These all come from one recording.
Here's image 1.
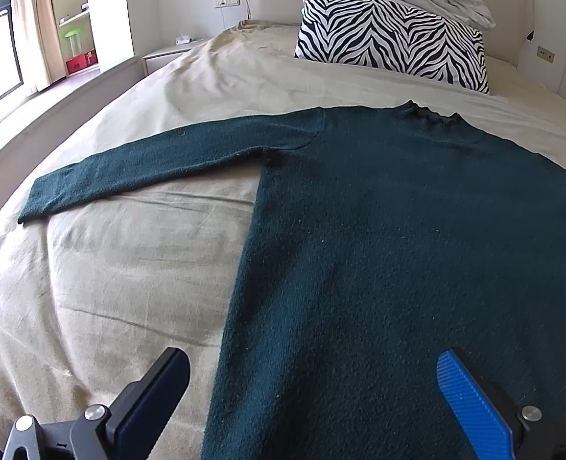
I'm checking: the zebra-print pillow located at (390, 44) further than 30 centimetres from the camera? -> Yes
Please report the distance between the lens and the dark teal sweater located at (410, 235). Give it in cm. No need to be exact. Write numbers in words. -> Twenty-four centimetres
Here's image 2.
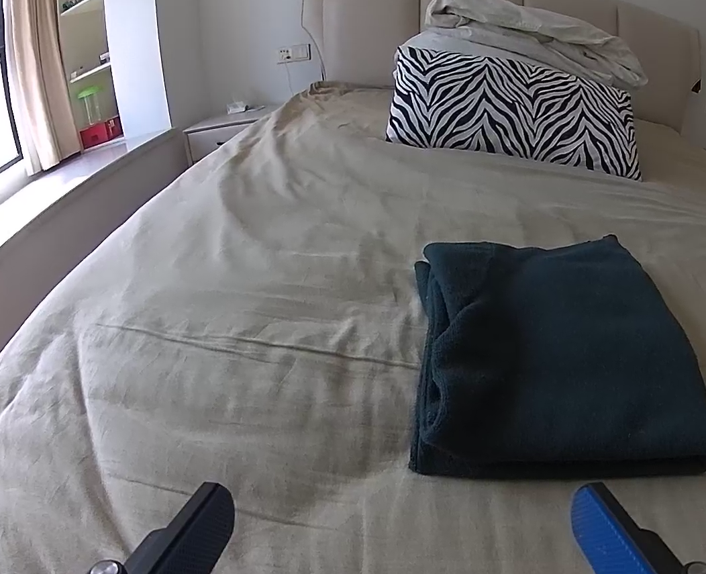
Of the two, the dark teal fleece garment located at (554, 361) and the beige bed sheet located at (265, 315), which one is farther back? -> The beige bed sheet
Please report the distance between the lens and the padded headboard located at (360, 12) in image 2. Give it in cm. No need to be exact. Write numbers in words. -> One hundred fifty-five centimetres
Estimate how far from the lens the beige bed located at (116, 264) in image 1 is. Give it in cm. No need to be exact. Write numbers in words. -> Twenty-three centimetres
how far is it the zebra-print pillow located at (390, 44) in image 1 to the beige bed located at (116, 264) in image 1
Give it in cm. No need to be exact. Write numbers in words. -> Eighty-three centimetres
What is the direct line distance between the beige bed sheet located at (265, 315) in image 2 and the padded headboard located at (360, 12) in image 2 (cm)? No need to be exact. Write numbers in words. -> One hundred seventy-five centimetres
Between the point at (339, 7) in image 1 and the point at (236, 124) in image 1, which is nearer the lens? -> The point at (236, 124) in image 1
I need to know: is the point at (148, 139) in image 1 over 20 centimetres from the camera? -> Yes
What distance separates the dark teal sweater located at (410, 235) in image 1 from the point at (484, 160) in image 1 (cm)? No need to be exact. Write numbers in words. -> Twenty-two centimetres
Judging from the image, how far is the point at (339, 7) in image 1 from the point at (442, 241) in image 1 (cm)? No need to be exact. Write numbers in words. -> Eighty centimetres
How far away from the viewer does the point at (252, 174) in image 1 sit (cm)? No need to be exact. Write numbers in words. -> Thirty-one centimetres
